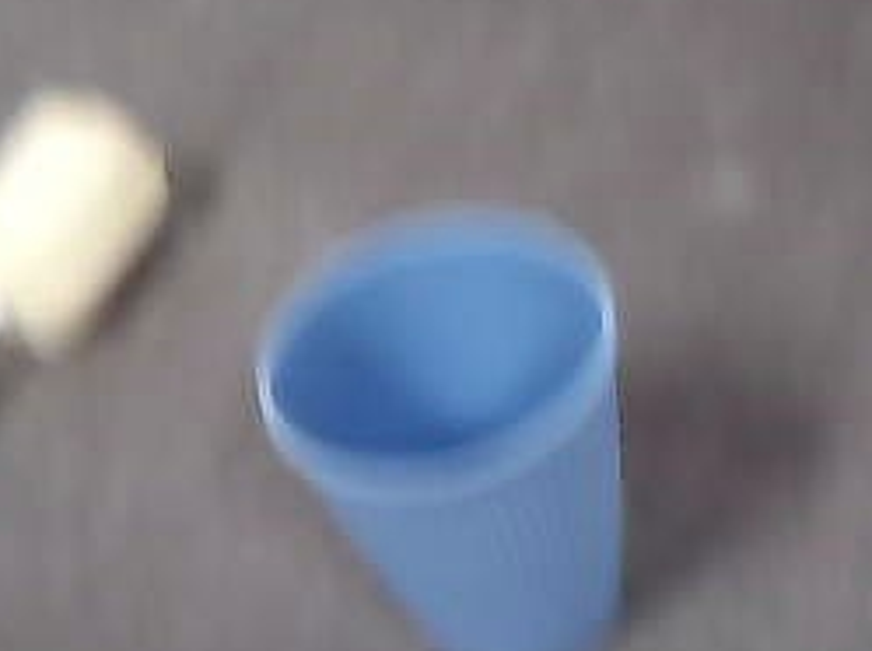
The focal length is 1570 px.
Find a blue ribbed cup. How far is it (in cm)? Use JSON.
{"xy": [439, 365], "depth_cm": 40.1}
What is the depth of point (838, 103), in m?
0.517
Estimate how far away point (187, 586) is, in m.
0.468
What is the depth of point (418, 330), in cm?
39.2
